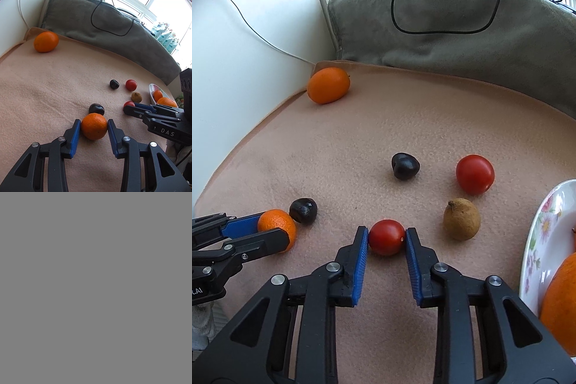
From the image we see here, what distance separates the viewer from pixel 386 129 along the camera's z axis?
0.672 feet

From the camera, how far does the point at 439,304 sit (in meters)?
0.066

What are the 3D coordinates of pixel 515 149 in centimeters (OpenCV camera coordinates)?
(14.3, -4.4, 15.6)

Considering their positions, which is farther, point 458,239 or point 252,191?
point 252,191

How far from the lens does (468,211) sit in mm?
109

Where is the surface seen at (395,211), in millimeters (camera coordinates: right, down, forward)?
(10, 15, 145)

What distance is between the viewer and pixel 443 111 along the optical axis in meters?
0.207

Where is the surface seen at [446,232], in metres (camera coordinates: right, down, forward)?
(0.046, 0.030, 0.128)

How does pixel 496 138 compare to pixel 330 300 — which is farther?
pixel 496 138

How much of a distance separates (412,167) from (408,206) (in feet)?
0.109

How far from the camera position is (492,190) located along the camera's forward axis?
13.9cm

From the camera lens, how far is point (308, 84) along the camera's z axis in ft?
0.842

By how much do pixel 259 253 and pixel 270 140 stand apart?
0.218 meters

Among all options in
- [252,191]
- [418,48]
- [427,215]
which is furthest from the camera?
[418,48]

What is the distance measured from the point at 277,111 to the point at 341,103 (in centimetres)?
16.0

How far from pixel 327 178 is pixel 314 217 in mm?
48

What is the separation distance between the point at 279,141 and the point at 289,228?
0.560ft

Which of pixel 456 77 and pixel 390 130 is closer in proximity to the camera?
pixel 390 130

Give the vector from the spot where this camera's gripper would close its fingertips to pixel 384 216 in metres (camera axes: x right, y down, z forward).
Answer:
(-0.001, -0.013, 0.014)

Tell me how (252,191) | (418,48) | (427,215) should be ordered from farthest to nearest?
(418,48), (252,191), (427,215)

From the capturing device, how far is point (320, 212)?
0.156 metres

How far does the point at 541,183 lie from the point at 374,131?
7.62 inches

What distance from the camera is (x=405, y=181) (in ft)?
0.528

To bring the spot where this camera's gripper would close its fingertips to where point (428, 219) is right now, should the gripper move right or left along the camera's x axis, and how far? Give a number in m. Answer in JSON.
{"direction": "right", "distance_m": 0.032}

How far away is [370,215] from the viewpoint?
14.7 centimetres

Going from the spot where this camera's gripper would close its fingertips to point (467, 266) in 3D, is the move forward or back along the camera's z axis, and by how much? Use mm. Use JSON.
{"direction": "back", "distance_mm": 21}

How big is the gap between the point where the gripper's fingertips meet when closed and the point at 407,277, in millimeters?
34
